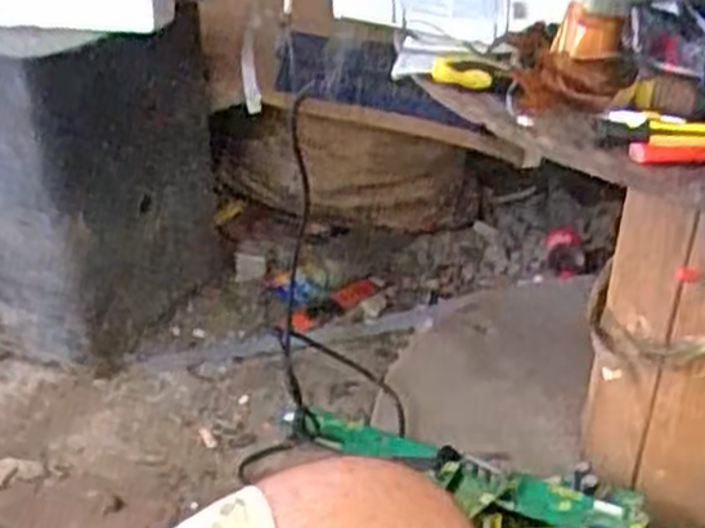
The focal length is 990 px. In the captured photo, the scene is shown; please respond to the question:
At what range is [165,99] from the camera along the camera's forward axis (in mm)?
1177

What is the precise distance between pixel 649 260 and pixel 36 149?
2.138ft

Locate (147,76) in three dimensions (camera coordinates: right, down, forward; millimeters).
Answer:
(-238, -217, 1130)

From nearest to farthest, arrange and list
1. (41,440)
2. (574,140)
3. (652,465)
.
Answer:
(574,140) → (652,465) → (41,440)

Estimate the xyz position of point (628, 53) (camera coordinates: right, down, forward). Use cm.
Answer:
(19.0, -14.5, 68.0)

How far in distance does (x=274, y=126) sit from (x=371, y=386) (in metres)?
0.38

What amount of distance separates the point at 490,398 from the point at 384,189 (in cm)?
38.8

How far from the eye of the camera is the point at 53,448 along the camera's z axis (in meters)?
1.08

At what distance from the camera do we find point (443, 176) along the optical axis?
146.5cm

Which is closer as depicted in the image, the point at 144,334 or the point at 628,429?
the point at 628,429

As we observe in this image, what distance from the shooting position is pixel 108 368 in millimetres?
1182

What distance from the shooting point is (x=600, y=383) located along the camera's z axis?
3.166ft

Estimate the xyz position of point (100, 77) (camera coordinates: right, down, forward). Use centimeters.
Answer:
(-27.9, -20.7, 108.0)

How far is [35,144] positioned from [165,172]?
0.20 metres

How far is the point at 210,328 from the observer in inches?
50.80

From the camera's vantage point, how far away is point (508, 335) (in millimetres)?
1243

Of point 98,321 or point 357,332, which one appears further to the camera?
point 357,332

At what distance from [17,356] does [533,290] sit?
67.7 cm

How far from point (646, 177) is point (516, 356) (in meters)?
0.64

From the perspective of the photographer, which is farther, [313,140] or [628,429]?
[313,140]

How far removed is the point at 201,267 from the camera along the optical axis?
134.9 cm

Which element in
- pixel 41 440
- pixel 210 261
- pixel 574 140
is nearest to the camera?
pixel 574 140

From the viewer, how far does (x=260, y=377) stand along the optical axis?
3.961ft
